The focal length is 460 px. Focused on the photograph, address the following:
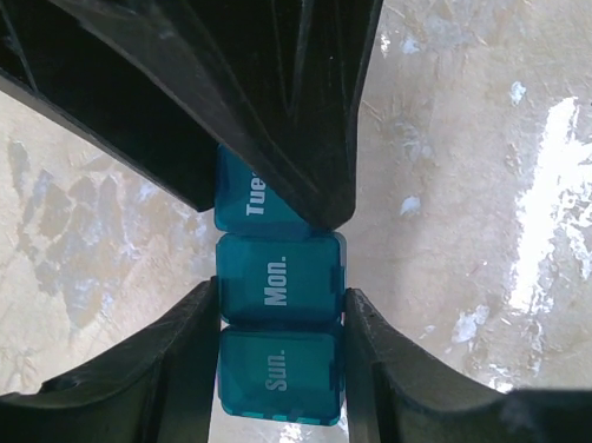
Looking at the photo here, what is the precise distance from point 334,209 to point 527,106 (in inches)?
5.52

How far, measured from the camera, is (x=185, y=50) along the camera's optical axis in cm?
6.3

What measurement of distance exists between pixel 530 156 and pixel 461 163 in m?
0.029

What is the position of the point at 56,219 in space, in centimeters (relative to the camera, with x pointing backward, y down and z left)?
(-25.8, -0.1, 13.3)

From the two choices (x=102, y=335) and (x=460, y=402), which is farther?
(x=102, y=335)

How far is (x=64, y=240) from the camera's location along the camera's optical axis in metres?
0.255

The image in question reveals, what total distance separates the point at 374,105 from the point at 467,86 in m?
0.043

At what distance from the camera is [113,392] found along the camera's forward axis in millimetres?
68

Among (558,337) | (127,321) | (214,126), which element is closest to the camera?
(214,126)

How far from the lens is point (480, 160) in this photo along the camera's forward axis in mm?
205

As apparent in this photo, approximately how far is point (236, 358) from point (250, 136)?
79 millimetres

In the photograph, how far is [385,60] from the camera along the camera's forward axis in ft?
0.721

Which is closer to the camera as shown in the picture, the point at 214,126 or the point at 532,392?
the point at 532,392

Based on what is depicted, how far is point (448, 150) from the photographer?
0.209m

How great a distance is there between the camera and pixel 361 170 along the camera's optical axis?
21.8 cm

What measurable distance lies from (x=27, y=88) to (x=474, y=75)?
18.2 cm

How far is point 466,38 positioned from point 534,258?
10.6cm

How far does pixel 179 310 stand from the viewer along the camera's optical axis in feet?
0.387

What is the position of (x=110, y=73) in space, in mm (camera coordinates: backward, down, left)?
(-115, -37, 46)

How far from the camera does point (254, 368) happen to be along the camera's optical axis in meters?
0.138

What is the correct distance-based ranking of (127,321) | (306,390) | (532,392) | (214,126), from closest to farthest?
(532,392)
(214,126)
(306,390)
(127,321)

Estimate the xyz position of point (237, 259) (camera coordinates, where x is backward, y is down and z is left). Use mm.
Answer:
(-139, 11, 17)

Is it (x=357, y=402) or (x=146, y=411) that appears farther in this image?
(x=357, y=402)
